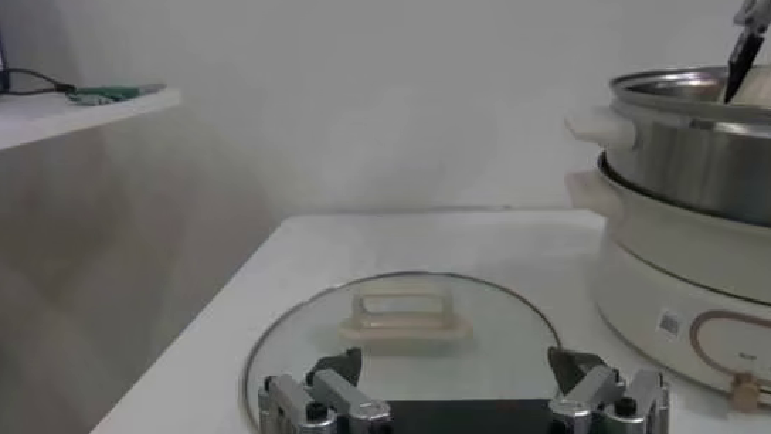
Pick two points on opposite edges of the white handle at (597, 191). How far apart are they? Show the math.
Physical size ≈ 3.0 cm
Edge pixels: (581, 208), (606, 183)
Apparent size = √((606 - 581)² + (208 - 183)²) = 35 px
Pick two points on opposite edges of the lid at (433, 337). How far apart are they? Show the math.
Physical size ≈ 29.0 cm
Edge pixels: (251, 353), (553, 328)
Apparent size = √((553 - 251)² + (353 - 328)²) = 303 px
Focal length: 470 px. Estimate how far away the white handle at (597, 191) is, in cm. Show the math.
Distance from the camera = focal length × physical size / apparent size = 470 × 3.0 / 35 = 40.3 cm
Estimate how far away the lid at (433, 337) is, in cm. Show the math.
Distance from the camera = focal length × physical size / apparent size = 470 × 29.0 / 303 = 45.0 cm
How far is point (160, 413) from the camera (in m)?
0.376
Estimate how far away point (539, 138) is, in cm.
70.1
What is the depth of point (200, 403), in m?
0.384
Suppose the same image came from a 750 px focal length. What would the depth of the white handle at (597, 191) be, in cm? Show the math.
Distance from the camera = focal length × physical size / apparent size = 750 × 3.0 / 35 = 64.3 cm
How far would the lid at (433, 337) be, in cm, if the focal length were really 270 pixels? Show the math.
Distance from the camera = focal length × physical size / apparent size = 270 × 29.0 / 303 = 25.8 cm
